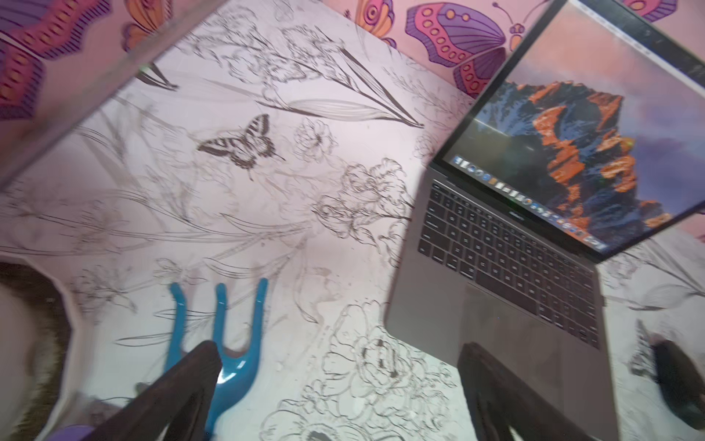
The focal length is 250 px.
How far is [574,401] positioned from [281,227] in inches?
15.09

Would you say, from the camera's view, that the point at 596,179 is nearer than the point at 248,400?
No

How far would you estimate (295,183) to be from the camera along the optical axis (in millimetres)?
288

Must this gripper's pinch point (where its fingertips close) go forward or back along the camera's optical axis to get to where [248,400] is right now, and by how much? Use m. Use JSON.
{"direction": "forward", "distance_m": 0.109}

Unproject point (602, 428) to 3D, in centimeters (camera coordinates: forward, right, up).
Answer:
(28.3, 30.0, -22.8)

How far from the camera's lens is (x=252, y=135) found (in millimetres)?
295

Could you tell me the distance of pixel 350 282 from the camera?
0.27 metres

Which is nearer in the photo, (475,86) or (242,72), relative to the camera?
(242,72)

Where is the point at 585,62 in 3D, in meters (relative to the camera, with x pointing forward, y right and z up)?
(0.246, 0.244, 0.143)

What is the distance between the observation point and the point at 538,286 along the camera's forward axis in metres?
0.33

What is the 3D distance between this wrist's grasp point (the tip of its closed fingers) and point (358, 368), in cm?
16.7

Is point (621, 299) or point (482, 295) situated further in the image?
point (621, 299)

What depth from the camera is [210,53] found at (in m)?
0.32

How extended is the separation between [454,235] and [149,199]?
0.34 meters

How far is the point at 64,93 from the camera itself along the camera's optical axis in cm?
27.9

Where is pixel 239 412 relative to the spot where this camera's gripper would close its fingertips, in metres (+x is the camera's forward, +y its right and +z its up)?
(0.105, -0.082, -0.099)

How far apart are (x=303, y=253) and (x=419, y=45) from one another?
416mm

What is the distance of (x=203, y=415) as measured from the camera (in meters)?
0.08

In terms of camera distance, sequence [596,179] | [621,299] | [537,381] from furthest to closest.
1. [621,299]
2. [596,179]
3. [537,381]

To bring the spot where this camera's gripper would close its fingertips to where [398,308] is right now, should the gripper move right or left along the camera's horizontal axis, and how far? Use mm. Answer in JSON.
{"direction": "right", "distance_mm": 60}

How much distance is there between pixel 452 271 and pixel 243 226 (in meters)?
0.24

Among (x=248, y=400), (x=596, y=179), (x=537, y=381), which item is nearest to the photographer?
(x=248, y=400)

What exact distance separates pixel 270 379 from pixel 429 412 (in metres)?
0.16

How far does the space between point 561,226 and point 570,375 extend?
7.05 inches

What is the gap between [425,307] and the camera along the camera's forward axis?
0.27 meters

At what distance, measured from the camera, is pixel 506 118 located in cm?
29.0

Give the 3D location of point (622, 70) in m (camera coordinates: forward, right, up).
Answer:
(0.243, 0.278, 0.135)
